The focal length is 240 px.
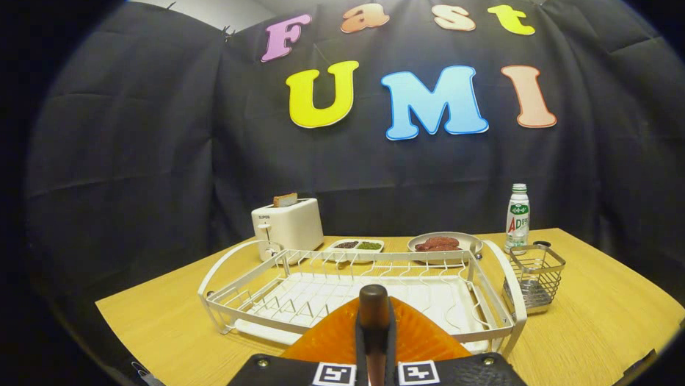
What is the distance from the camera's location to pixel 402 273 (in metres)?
0.47

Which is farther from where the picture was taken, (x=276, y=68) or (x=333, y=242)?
(x=276, y=68)

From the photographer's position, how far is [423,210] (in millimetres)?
759

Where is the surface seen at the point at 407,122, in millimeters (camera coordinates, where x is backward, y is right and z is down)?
(-764, 214, -278)

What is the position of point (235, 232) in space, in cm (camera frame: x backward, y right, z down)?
(-99.8, -48.9, 19.5)

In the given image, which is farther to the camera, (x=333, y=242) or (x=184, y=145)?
(x=184, y=145)

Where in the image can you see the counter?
(598, 328)

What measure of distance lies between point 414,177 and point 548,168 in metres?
0.50

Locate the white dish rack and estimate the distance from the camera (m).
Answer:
(283,284), 0.456 m

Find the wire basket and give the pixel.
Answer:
(536, 276)

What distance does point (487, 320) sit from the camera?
0.23 metres

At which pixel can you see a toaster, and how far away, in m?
(288, 225), 0.569 m

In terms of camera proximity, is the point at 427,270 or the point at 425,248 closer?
the point at 427,270

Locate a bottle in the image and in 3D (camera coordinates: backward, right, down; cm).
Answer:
(517, 217), at (-45.3, 40.8, 6.3)

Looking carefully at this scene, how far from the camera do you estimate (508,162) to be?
66.2 centimetres

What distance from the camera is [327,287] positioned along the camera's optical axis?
43.7 cm

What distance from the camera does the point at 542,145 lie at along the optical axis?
24.11 inches

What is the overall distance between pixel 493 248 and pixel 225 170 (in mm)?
1060

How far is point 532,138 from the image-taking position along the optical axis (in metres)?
0.62

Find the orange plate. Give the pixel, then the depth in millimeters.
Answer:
(341, 339), 91 millimeters

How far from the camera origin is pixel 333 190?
0.85 metres

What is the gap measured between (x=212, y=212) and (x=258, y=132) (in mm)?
468

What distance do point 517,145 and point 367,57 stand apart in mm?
669
